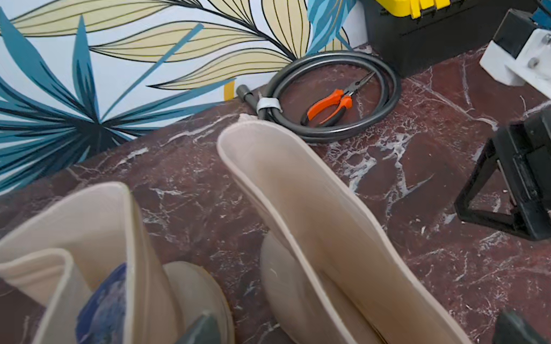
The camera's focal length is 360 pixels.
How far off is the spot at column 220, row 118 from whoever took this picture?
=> 67.0 cm
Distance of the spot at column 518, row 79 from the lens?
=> 23.4 cm
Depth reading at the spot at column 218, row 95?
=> 68.9 cm
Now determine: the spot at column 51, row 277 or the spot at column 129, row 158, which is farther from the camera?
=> the spot at column 129, row 158
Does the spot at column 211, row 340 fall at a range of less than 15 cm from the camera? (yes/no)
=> yes
